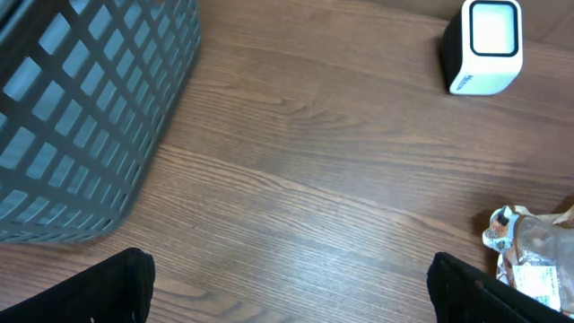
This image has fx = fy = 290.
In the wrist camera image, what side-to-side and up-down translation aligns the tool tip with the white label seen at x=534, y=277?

282 mm right, then 191 mm down

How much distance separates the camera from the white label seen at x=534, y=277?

329 mm

